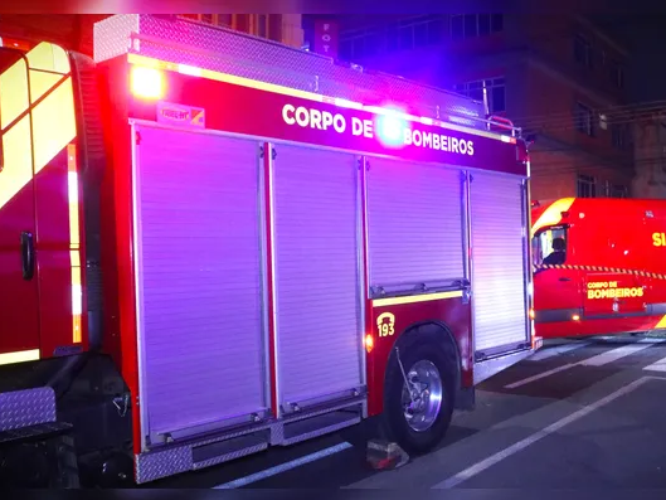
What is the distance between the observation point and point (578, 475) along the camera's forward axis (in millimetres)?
5374

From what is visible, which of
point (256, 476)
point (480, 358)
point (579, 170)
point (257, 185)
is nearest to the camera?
point (257, 185)

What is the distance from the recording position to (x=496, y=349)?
6.82 metres

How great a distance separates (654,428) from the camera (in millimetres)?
6777

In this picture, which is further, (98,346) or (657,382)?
(657,382)

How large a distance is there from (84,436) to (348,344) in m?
2.08

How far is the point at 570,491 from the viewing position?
203 cm

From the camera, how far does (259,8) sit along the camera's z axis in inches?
82.4

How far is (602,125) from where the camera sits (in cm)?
3373

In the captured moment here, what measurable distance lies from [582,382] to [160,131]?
7566 millimetres

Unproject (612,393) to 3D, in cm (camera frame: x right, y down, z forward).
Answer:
(368, 189, 855)

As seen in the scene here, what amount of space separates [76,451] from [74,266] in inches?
41.9

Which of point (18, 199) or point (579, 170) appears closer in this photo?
point (18, 199)

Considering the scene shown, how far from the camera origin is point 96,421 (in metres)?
3.89

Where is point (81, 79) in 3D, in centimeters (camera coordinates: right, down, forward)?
(-144, -98, 388)

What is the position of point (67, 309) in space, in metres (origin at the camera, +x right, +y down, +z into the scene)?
(-1.45, 0.32, 3.69)

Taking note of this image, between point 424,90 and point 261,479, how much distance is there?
3779mm

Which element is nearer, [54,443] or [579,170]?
[54,443]

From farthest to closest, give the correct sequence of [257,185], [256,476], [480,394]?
[480,394] > [256,476] > [257,185]

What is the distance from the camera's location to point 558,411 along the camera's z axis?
7.63m

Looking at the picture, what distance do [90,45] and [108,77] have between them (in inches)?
23.5

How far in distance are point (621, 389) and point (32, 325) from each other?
25.3ft

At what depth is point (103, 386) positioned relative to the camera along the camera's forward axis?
404cm
